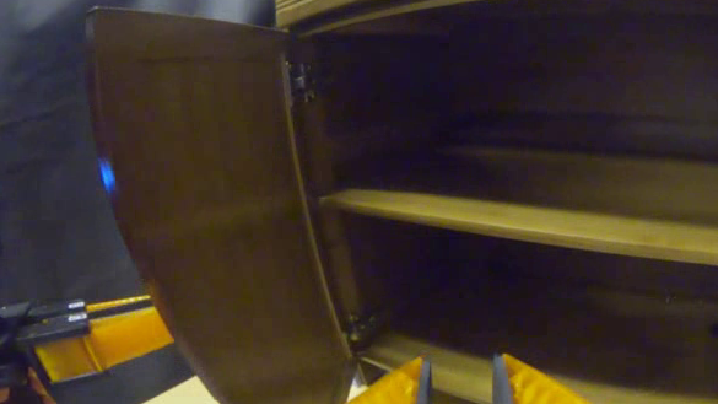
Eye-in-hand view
(1) Compared with the spot at pixel (687, 209), is the spot at pixel (374, 346) farther from the camera?
Solution: Yes.
(2) Pick the nearer of the spot at pixel (397, 206) and the spot at pixel (560, 334).
Solution: The spot at pixel (397, 206).
(3) What is the depth value of the spot at pixel (658, 144)? A rough figure will do.
Solution: 409 mm.
(4) farther from camera: the spot at pixel (274, 345) or the spot at pixel (632, 157)?
Solution: The spot at pixel (632, 157).
(5) Find the distance between the spot at pixel (560, 334) and the spot at pixel (687, 209). A rough figure will do.
Solution: 313 mm.
